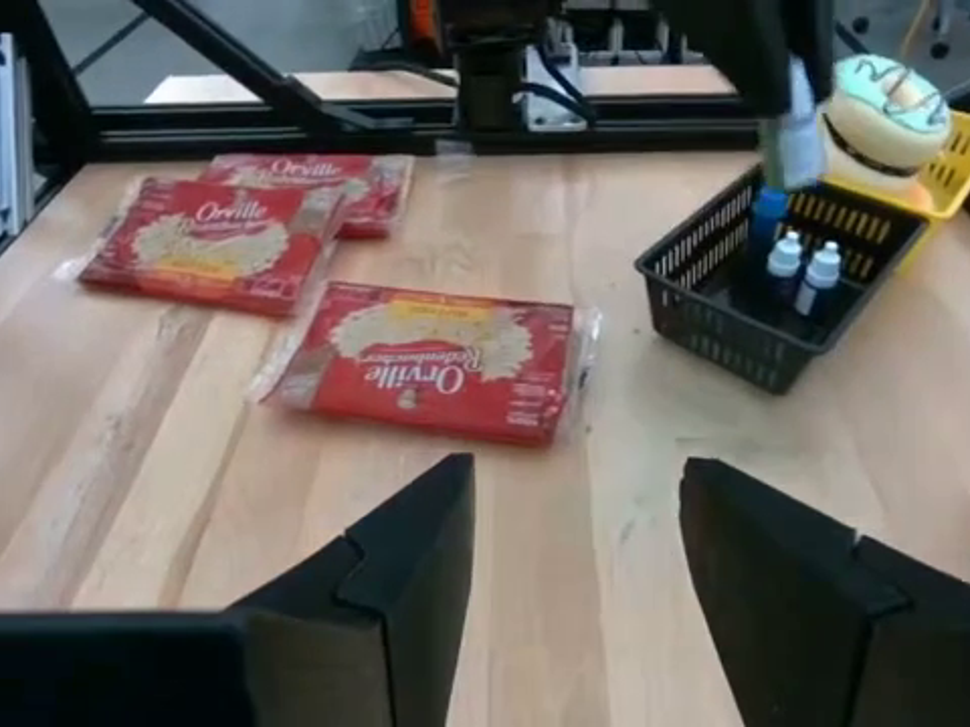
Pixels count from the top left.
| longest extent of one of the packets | 16.6 centimeters |
